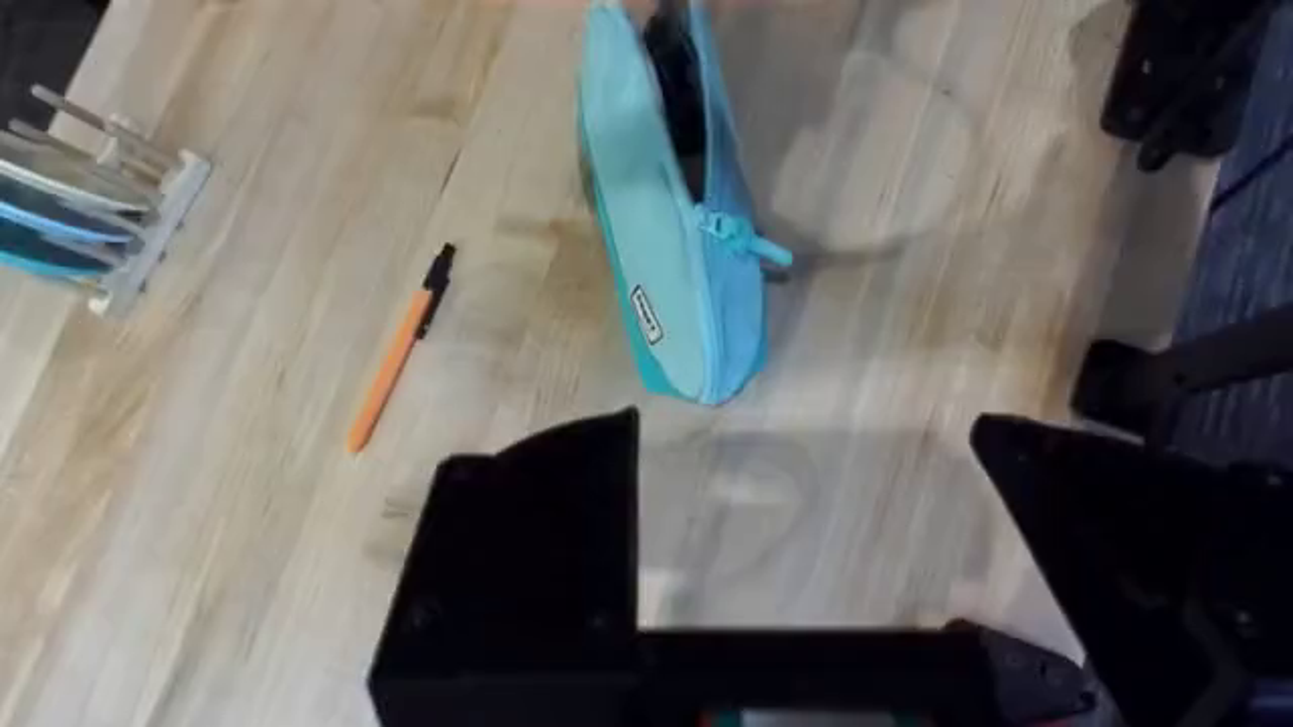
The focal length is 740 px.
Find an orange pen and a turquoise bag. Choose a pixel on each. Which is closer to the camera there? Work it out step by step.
Orange pen: at (399, 350), depth ≈ 47.0 cm
Turquoise bag: at (667, 243), depth ≈ 38.2 cm
Compare the depths: 38.2 < 47.0
Closer to the camera: turquoise bag
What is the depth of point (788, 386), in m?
0.438
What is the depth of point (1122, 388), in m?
0.394
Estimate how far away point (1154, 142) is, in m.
0.419
